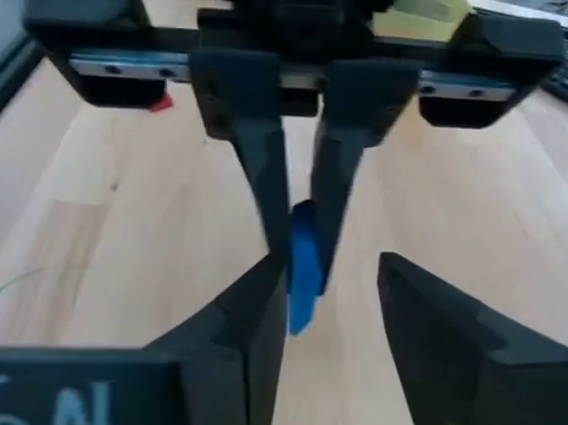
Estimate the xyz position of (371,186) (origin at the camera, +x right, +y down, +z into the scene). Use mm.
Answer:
(66, -20, 300)

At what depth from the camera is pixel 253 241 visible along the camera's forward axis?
0.803 ft

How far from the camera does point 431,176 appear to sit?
32.0cm

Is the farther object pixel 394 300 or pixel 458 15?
pixel 458 15

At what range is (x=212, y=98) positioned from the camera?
0.138 m

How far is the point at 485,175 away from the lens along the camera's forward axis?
1.101 feet

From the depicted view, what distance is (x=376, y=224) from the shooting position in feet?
0.900

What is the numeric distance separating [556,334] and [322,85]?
21.9 cm

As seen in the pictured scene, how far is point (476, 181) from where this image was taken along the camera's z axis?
328mm

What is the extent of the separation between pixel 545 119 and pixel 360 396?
394 mm

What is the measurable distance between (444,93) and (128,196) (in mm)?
192

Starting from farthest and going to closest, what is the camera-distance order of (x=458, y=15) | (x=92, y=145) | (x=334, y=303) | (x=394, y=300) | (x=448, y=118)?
(x=458, y=15) > (x=92, y=145) > (x=334, y=303) > (x=448, y=118) > (x=394, y=300)

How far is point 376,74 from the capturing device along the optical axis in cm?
12.7

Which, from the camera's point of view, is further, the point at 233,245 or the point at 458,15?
the point at 458,15

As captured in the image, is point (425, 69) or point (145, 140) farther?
point (145, 140)

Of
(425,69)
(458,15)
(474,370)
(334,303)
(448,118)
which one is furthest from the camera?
(458,15)

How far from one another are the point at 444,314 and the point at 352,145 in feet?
0.244

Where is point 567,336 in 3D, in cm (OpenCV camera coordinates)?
(17.6, 7.7, 24.0)

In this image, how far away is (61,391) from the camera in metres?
0.034

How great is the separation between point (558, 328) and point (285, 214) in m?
0.217

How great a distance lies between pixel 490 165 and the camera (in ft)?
1.137

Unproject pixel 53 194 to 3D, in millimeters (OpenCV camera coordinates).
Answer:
(-139, -11, 242)

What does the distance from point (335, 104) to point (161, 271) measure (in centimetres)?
14.1
